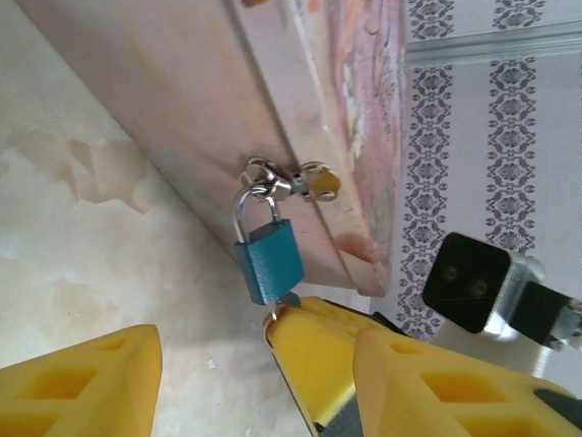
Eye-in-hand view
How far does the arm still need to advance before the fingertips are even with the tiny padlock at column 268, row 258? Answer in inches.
2.0 inches in the pointing direction.
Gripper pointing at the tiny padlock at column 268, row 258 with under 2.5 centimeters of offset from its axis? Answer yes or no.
yes
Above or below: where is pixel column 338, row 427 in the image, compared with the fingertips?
In the image, pixel column 338, row 427 is below the fingertips.
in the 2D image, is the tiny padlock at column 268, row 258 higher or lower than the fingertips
The tiny padlock at column 268, row 258 is higher in the 2D image.
